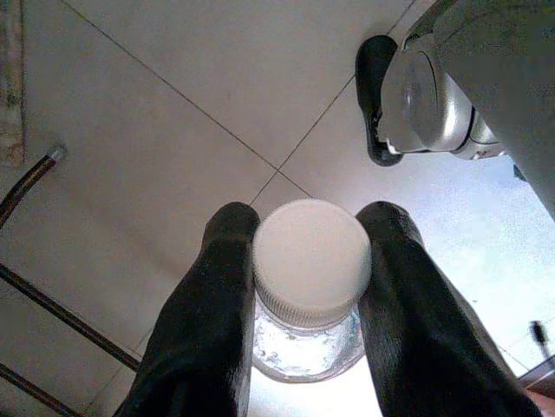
between pixel <159, 222> and pixel <372, 108> which is further from camera pixel <159, 222>
Of pixel <243, 257> and pixel <403, 77>, is the latter farther from the camera? yes
What is the depth value of pixel <385, 177>? I need it in inches. Roughly is fine. about 24 in
Please tell me the depth of pixel <538, 181> as seen from the camera. I need it in inches. Roughly is fine. about 5 in
distance from pixel <232, 281> to pixel <372, 108>? I need it in inches. Roughly is fine. about 21 in
